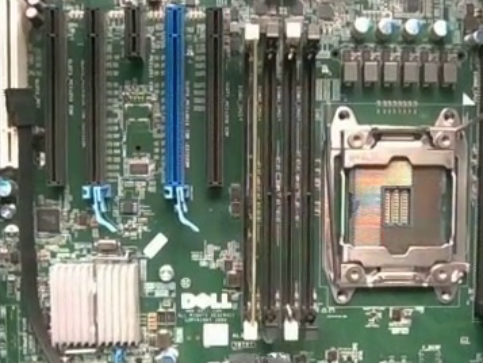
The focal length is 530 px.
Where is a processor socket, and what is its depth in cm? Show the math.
Location: (397, 203)
Edges: (395, 126), (395, 286)
Size in pixels = 286 - 126 = 160 px
Real size ≈ 8.4 cm
Depth = focal length * real size / size in pixels = 530 * 8.4 / 160 = 27.8 cm
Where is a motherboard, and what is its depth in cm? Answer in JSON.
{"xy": [264, 179], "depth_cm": 27.9}
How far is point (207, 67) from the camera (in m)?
0.271
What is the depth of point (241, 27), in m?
0.278
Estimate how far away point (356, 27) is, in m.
0.272
